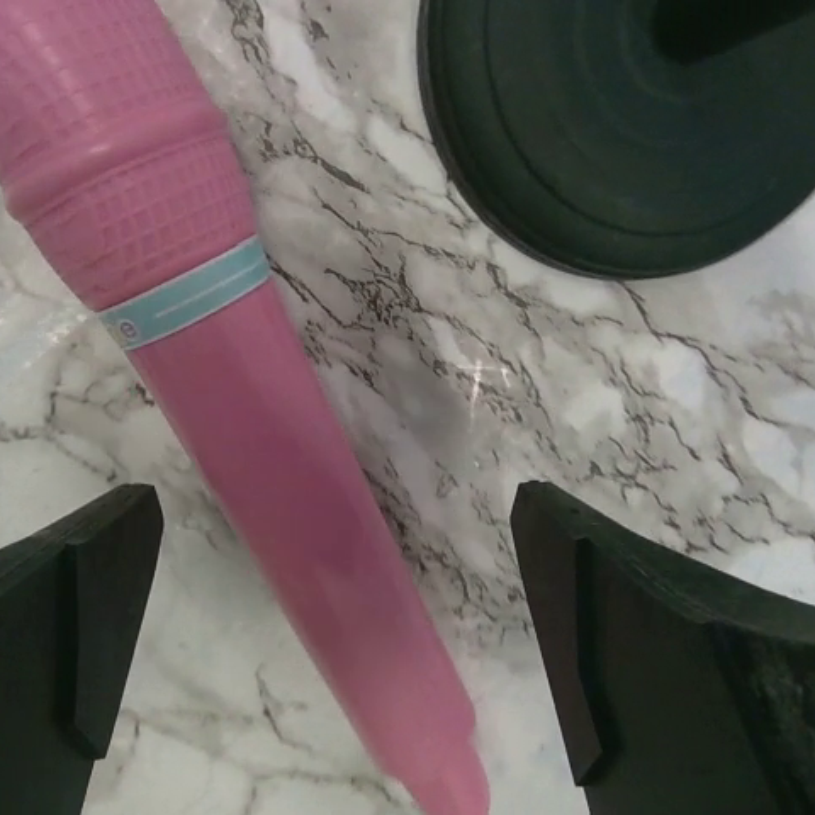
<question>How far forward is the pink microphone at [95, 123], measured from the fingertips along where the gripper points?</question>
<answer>0.028 m</answer>
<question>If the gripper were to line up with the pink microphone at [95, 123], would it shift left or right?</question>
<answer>Left</answer>
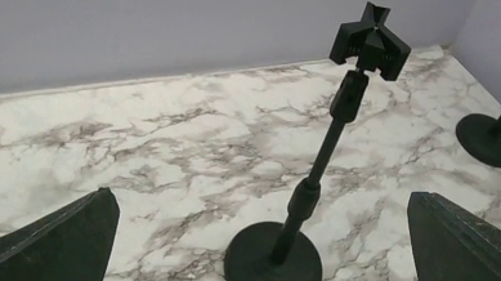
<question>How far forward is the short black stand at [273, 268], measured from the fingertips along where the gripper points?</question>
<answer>0.162 m</answer>
